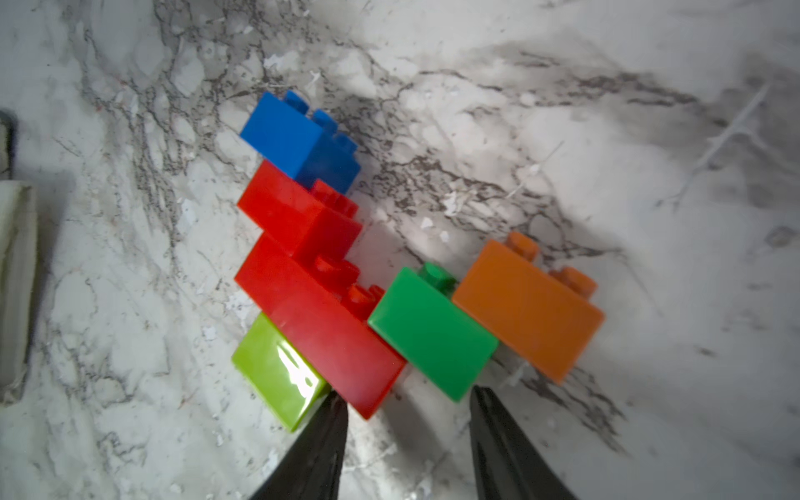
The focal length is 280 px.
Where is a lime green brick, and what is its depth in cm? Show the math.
Position in the image: (276, 368)
Edges: (256, 391), (299, 352)
Size in pixels = sqrt((299 - 256)**2 + (391 - 352)**2) = 58 px
Actual size ~ 2.0 cm
Distance from the camera = focal length * actual size / size in pixels = 280 * 2.0 / 58 = 9.7 cm
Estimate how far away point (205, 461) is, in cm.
12.8
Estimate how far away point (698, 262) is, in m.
0.087
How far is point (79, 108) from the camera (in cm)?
19.1
